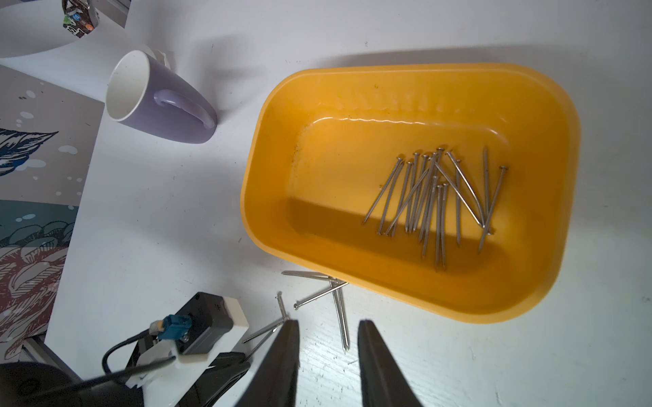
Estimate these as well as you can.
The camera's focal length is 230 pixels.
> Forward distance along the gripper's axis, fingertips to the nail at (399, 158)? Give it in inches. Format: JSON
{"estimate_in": 6}
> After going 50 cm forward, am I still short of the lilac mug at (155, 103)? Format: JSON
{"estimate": false}
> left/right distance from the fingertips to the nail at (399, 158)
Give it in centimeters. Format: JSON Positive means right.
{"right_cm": 7}
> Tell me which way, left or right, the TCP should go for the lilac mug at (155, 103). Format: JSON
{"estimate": "left"}
